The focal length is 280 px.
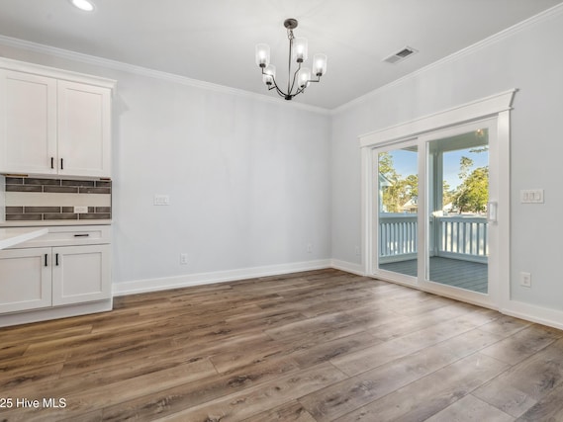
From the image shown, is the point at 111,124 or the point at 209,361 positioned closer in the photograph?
the point at 209,361

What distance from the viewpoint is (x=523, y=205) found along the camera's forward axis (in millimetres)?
2569

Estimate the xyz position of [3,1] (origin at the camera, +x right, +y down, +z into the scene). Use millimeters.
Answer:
(-2308, -1745, 2462)

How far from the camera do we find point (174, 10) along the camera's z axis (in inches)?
99.6

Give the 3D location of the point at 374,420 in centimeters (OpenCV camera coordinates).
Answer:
(45, 101, 135)

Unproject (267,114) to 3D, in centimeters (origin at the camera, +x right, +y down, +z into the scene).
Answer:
(-21, -151, 444)

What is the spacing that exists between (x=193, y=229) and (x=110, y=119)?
160 centimetres

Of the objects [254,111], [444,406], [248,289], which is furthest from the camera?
[254,111]

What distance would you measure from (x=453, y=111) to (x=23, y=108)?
4.39 m

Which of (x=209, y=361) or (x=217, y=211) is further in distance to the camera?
(x=217, y=211)

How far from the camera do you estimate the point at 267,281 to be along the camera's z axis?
407cm

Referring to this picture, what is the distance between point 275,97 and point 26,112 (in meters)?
2.96

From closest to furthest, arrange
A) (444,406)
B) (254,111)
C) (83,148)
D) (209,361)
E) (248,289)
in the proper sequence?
(444,406) < (209,361) < (83,148) < (248,289) < (254,111)

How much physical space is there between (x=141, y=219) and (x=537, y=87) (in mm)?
4375

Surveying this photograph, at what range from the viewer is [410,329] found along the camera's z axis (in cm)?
237

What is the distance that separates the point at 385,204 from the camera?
4.23 meters

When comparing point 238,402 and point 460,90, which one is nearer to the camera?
point 238,402

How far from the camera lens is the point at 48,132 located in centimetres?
287

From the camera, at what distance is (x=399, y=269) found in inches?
157

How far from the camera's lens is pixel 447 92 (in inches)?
126

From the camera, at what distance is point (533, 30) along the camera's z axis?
250 centimetres

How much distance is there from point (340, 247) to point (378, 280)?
956 mm

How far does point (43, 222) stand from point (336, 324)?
2.83 meters
